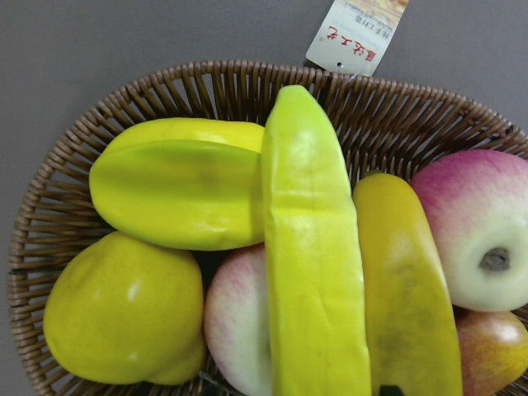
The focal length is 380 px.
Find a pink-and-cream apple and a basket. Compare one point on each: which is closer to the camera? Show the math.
Pink-and-cream apple: at (472, 191), depth ≈ 17.5 cm
Basket: at (394, 127), depth ≈ 22.3 cm
Comparison: 17.5 < 22.3
Closer to the camera: pink-and-cream apple
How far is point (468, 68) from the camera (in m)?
0.25
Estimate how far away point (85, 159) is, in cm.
20.4
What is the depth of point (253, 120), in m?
0.22
